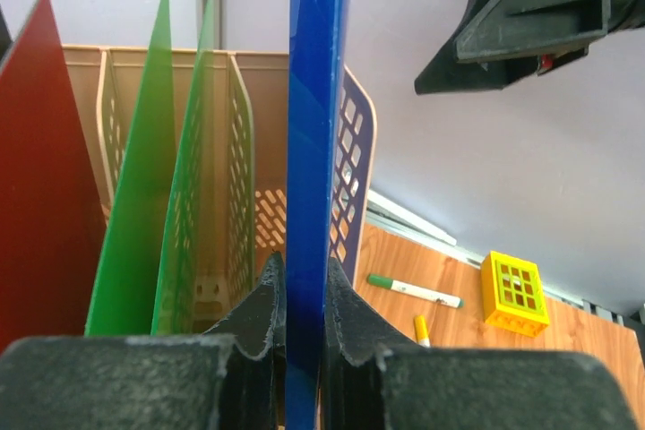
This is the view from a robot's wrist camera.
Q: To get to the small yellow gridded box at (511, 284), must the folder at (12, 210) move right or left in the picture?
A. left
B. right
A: B
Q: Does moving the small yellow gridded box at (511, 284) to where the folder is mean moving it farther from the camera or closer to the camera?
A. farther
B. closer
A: B
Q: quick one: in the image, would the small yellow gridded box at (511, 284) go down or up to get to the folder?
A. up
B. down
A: A
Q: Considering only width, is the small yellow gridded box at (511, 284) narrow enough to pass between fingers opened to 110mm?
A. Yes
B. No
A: A
